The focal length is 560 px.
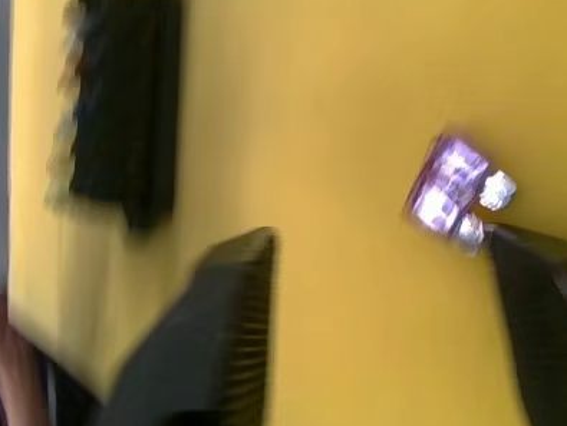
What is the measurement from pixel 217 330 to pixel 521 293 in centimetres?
4.4

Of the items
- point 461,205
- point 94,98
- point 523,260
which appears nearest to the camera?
point 523,260

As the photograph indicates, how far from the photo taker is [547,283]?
6.9 centimetres

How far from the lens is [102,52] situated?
0.207 m

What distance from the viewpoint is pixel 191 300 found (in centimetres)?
7.2

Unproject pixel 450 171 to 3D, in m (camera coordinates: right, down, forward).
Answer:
(0.032, -0.008, 0.103)

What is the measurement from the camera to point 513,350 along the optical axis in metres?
0.082

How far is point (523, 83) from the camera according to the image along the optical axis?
9.2cm

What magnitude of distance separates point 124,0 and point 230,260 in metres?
0.160

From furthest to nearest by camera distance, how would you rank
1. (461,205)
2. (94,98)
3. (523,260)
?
(94,98) → (461,205) → (523,260)

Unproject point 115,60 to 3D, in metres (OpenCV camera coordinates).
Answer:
(-0.060, -0.055, 0.206)

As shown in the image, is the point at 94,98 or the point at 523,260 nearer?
the point at 523,260

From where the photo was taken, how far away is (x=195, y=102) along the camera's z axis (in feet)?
0.687

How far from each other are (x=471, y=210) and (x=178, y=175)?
142mm

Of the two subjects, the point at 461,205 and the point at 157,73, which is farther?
the point at 157,73

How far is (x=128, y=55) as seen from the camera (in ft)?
0.682

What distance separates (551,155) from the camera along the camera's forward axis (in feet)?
0.291

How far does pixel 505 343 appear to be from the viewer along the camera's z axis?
92 mm

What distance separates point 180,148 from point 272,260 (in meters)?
0.140

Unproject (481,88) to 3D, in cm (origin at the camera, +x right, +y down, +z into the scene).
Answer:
(3.6, -2.3, 9.9)
